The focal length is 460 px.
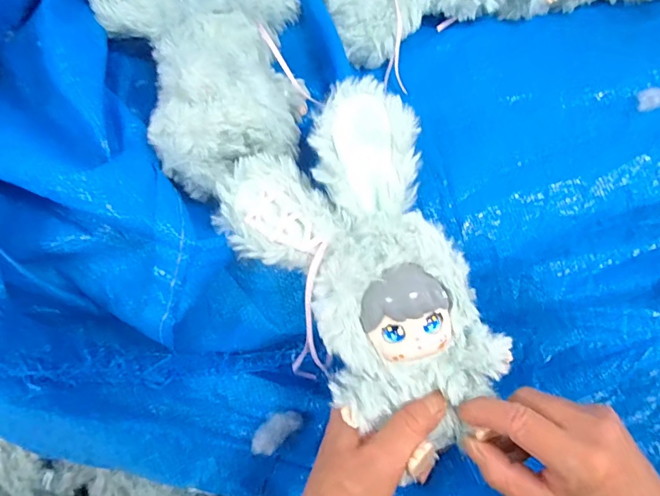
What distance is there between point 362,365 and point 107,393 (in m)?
0.191

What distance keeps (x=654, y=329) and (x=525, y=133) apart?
20.8cm

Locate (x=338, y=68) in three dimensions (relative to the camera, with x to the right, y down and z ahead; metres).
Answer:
(0.006, -0.137, 0.348)

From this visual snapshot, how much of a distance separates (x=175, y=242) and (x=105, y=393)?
13.4 centimetres

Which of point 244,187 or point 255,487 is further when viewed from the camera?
point 255,487

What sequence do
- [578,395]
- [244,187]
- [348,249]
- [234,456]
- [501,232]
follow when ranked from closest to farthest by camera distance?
[348,249], [244,187], [501,232], [234,456], [578,395]

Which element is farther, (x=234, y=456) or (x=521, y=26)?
(x=521, y=26)

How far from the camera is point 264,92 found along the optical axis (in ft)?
0.965

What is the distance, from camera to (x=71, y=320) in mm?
338

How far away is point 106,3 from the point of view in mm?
354

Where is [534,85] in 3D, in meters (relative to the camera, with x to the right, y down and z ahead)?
(0.166, -0.132, 0.368)

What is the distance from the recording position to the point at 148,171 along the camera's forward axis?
0.954ft

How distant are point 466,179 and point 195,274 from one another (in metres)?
0.201

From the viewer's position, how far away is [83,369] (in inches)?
12.66

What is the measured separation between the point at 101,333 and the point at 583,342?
40.3 centimetres

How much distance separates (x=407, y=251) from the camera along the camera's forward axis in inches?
9.99

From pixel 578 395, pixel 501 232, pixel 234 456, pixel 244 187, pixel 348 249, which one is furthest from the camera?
pixel 578 395

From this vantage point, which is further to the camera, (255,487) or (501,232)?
(255,487)

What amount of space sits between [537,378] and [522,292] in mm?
86

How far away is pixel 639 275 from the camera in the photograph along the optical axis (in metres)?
0.356

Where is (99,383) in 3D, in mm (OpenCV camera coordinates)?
(-164, 96, 330)

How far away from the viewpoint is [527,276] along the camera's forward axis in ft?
1.259

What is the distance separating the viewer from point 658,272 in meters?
0.353
